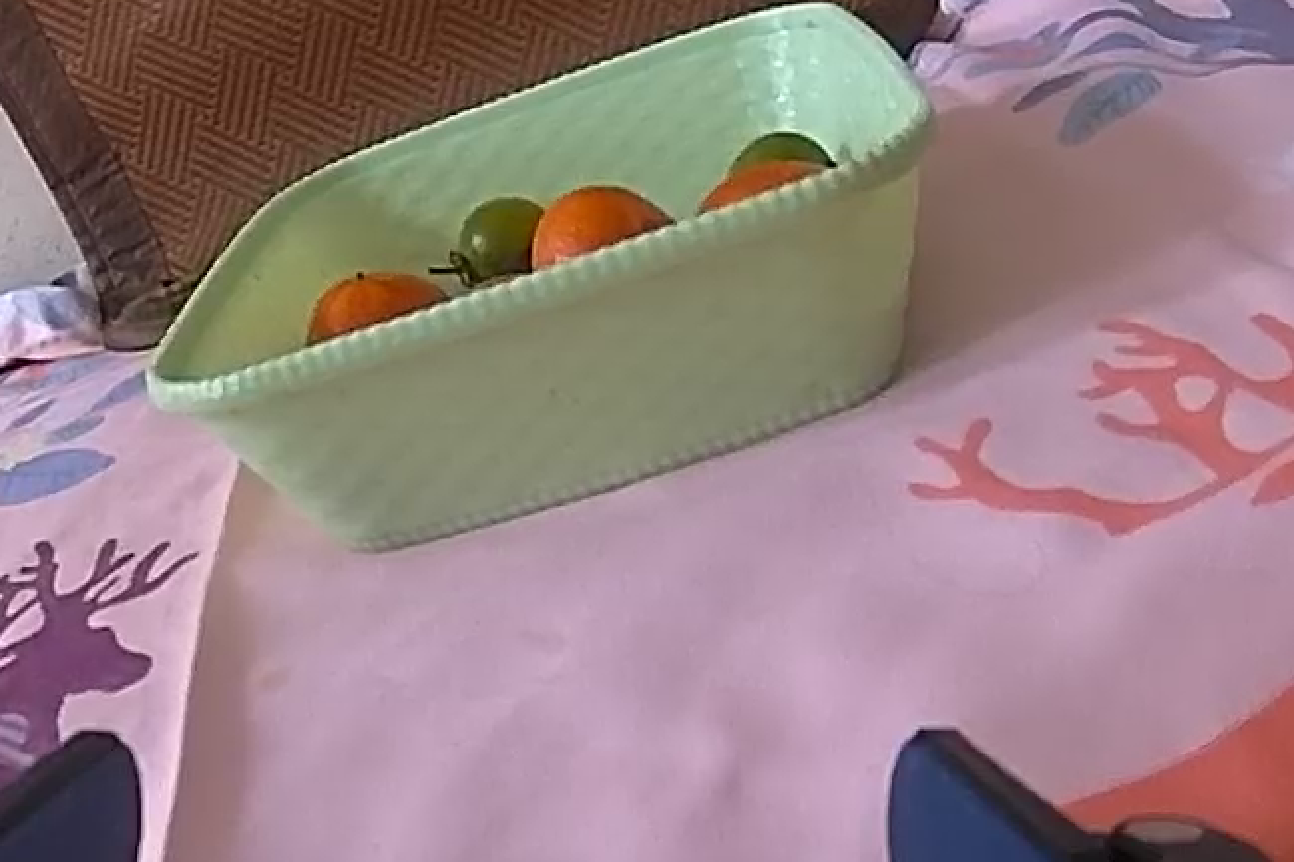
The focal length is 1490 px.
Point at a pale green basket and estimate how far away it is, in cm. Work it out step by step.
Pixel: (657, 353)
Edges: (194, 416), (916, 170)
Apparent size = √((916 − 194)² + (416 − 170)²) = 763 px
True size ≈ 14.3 cm
Distance from the camera = focal length × true size / apparent size = 1490 × 14.3 / 763 = 27.9 cm
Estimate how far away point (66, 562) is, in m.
0.372
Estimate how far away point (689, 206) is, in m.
0.406
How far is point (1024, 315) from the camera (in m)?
0.292
